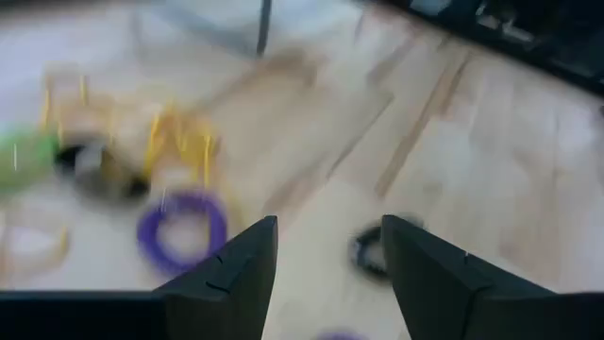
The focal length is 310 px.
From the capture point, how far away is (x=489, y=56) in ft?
1.588

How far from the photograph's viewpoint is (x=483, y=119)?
13.60 inches

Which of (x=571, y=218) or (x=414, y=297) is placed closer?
(x=414, y=297)

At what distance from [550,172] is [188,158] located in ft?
1.107

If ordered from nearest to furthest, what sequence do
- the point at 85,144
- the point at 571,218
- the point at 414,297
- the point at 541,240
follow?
the point at 414,297 → the point at 85,144 → the point at 541,240 → the point at 571,218

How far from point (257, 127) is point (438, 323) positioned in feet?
0.697

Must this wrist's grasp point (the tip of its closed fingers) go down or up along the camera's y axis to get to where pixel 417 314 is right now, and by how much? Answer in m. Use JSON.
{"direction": "down", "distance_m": 0.019}

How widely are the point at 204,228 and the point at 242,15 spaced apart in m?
0.329

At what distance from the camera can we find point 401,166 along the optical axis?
10.26 inches

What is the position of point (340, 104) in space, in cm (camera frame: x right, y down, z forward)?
(3.6, -6.9, 30.7)

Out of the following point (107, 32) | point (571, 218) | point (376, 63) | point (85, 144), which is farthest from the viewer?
point (376, 63)

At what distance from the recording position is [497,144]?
31.6 centimetres

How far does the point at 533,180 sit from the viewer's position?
28.5 centimetres

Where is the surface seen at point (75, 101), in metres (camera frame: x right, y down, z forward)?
(-0.177, -0.055, 0.234)

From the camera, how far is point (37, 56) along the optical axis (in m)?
0.263

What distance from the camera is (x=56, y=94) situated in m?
0.236

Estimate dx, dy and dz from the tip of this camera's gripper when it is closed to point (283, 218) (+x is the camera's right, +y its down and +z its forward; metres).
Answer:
(-0.024, 0.011, 0.092)

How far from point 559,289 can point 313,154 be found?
0.196m

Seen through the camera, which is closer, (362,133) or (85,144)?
(85,144)

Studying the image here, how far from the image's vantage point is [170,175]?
0.672 ft

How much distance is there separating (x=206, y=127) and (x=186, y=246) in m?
0.108

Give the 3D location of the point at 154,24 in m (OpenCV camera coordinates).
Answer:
(-0.170, -0.168, 0.342)

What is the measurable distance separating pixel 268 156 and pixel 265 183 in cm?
2.8

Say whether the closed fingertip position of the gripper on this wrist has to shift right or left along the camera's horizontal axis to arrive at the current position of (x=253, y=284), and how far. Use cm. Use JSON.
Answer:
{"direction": "left", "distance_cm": 2.2}

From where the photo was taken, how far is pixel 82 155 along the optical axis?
193mm

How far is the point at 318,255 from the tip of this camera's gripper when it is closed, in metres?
0.085

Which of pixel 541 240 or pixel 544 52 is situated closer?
pixel 541 240
